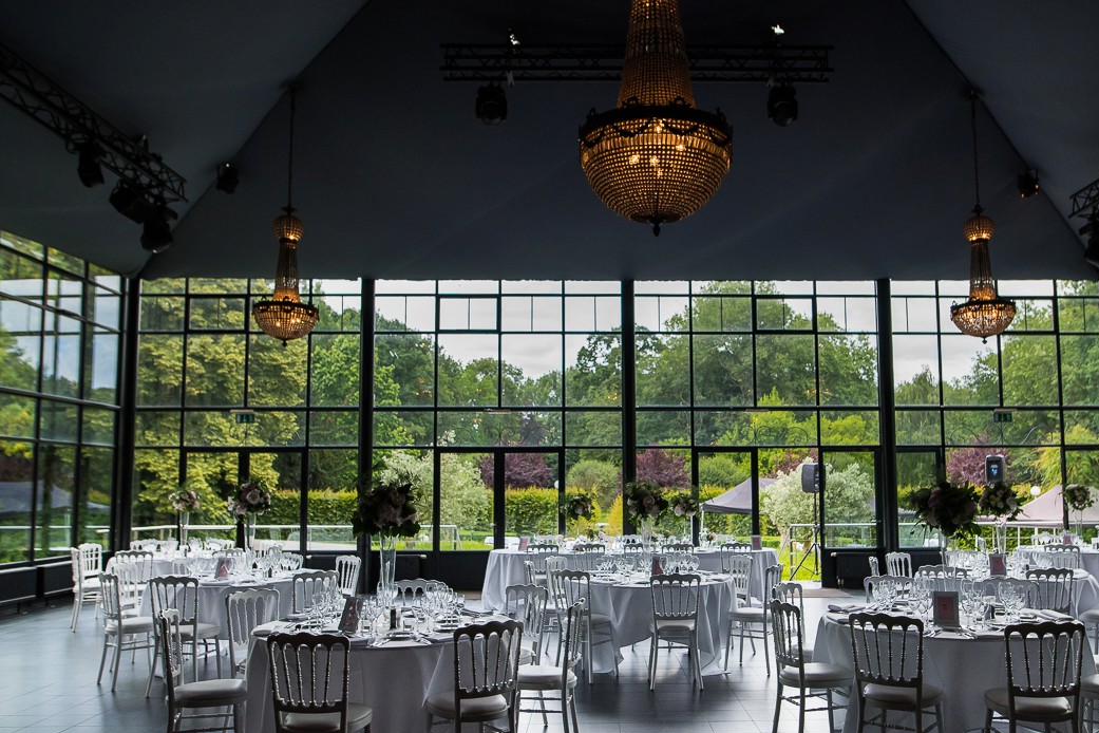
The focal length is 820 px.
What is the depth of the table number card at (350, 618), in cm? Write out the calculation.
Edge pixels: (357, 596), (346, 636)
True size ≈ 25.9 cm
Apparent size = √((357 - 346)² + (636 - 596)²) = 41 px
Distance from the camera = focal length × true size / apparent size = 820 × 25.9 / 41 = 518.0 cm
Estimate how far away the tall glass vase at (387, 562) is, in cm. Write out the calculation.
Edge pixels: (387, 536), (387, 588)
True size ≈ 35.5 cm
Apparent size = 588 - 536 = 52 px
Distance from the camera = focal length × true size / apparent size = 820 × 35.5 / 52 = 559.8 cm
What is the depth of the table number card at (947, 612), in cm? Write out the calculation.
Edge pixels: (946, 591), (946, 629)
True size ≈ 25.8 cm
Apparent size = 629 - 591 = 38 px
Distance from the camera = focal length × true size / apparent size = 820 × 25.8 / 38 = 556.7 cm
